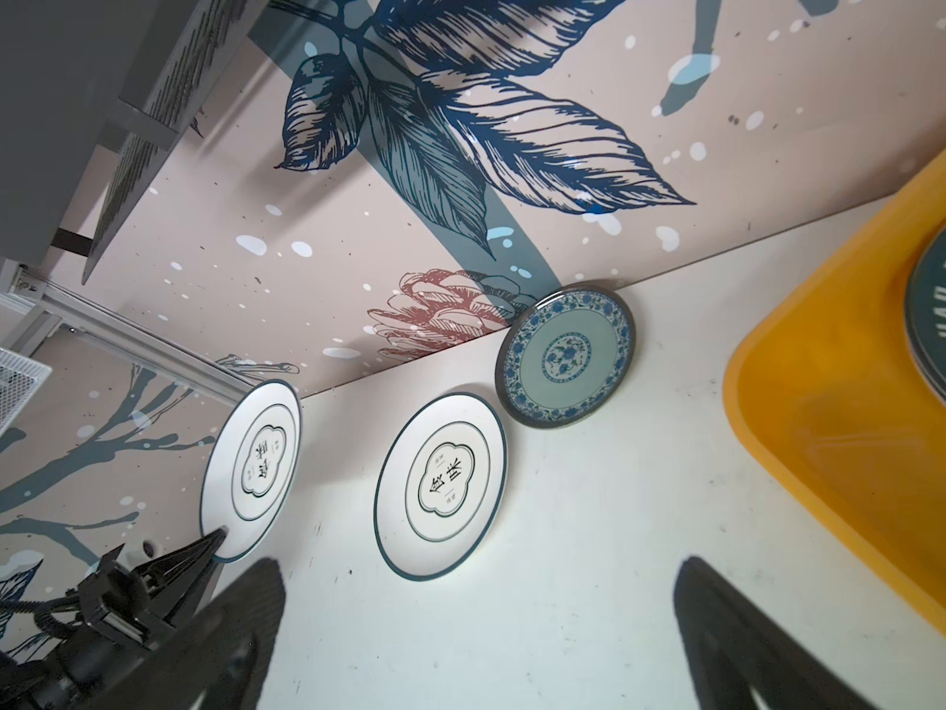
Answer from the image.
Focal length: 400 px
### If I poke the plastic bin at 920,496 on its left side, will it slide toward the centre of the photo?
no

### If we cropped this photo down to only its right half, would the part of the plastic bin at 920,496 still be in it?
yes

